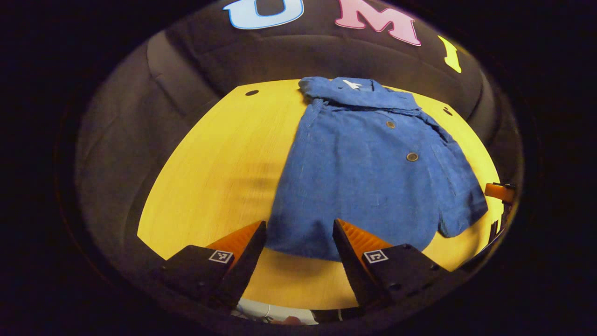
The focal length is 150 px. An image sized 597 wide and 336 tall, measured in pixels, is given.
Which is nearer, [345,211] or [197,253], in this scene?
[197,253]

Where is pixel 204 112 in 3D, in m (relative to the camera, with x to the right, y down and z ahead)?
(-0.509, -0.368, 0.645)

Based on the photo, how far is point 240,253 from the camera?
0.08 meters

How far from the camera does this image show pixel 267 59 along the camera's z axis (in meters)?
0.42

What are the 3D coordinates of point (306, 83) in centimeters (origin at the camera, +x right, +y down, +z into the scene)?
(2.5, -29.9, 37.3)

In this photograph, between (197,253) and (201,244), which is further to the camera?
(201,244)

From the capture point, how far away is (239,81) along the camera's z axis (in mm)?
534

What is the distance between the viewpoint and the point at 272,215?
0.626ft

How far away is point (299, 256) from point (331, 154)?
18.5cm

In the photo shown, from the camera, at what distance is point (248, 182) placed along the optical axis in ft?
0.76

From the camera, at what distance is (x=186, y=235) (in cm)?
18.1

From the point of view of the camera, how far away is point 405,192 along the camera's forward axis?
184 millimetres

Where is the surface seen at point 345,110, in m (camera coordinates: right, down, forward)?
(0.113, -0.164, 0.315)

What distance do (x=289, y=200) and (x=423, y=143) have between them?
1.000 ft

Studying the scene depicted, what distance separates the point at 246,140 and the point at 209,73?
56.5cm

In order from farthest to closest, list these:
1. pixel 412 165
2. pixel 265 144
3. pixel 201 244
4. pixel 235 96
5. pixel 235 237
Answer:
pixel 235 96, pixel 265 144, pixel 412 165, pixel 201 244, pixel 235 237

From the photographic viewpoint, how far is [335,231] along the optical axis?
5.34 inches

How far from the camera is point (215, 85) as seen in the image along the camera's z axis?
535 mm

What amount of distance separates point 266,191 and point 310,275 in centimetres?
14.9

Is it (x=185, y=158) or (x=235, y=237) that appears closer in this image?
(x=235, y=237)

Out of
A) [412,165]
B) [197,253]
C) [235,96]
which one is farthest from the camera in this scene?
[235,96]

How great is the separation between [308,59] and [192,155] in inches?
21.70

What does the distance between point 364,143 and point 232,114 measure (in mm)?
376
